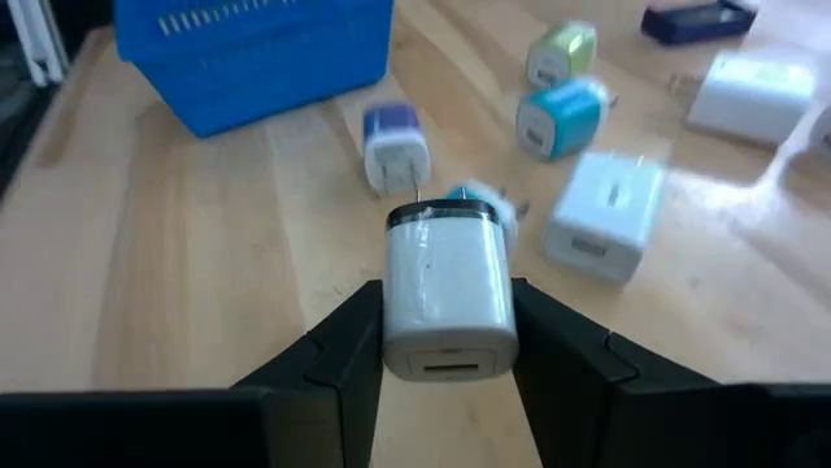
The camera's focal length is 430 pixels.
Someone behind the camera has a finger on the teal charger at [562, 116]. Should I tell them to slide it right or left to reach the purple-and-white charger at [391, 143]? left
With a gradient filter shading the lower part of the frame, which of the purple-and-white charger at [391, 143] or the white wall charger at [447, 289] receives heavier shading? the white wall charger
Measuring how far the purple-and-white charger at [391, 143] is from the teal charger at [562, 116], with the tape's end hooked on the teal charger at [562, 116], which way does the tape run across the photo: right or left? left
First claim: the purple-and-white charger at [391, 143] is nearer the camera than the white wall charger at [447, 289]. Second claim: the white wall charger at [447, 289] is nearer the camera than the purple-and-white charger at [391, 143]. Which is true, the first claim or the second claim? the second claim
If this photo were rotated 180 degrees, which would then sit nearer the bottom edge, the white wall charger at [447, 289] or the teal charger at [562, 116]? the teal charger
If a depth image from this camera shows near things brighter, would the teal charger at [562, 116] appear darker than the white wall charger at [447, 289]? yes
